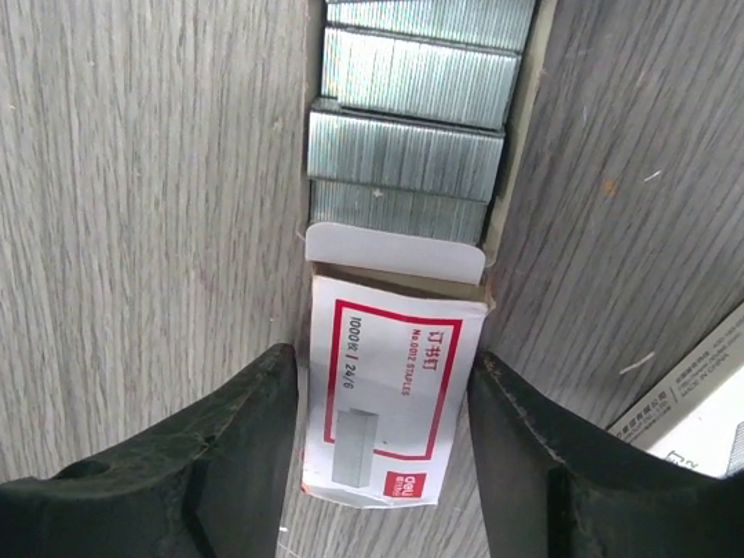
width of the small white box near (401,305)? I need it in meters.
It's about 0.035 m across.
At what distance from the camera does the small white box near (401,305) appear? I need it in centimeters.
About 12.1 cm from the camera.
